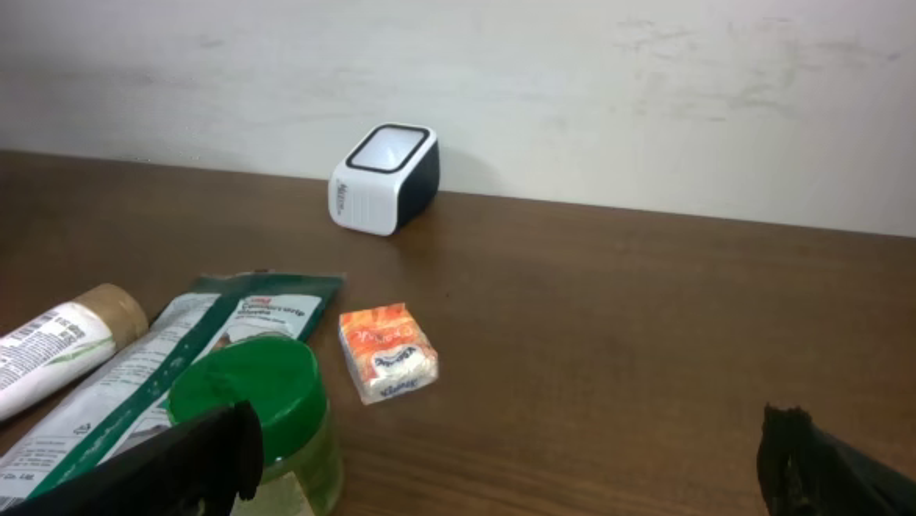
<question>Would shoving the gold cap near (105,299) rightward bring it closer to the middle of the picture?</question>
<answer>yes</answer>
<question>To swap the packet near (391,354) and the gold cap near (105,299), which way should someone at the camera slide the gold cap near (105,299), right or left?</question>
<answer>right</answer>
